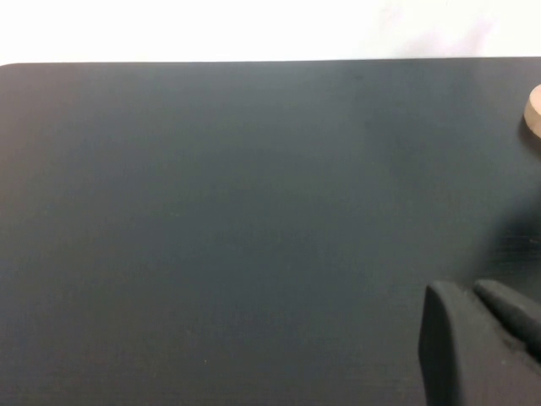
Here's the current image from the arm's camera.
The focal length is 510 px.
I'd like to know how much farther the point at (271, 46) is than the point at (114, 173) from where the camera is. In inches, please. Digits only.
5.8

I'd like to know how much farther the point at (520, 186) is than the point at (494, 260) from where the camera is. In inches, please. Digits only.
2.3

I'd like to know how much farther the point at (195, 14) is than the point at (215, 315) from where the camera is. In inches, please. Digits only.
9.9

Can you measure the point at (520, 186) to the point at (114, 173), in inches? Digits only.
11.9

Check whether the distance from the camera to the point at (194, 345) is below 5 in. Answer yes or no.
No.

